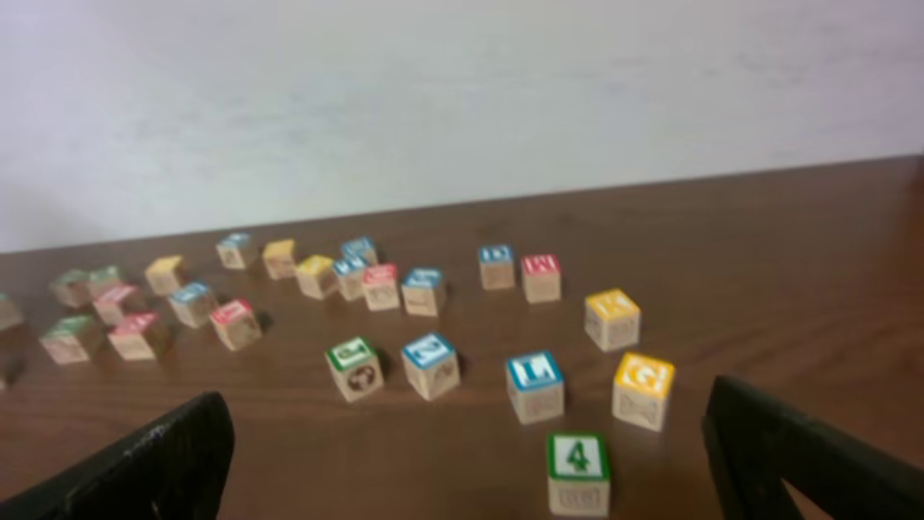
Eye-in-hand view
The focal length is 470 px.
To grasp the green block seen at column 575, row 449, what opening width is needed? Measure in centimeters. Return JSON.
=> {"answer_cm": 3.1}
How far from the camera would you say the green block seen at column 575, row 449 is? Measure in centimeters. Return JSON.
=> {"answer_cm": 25.0}
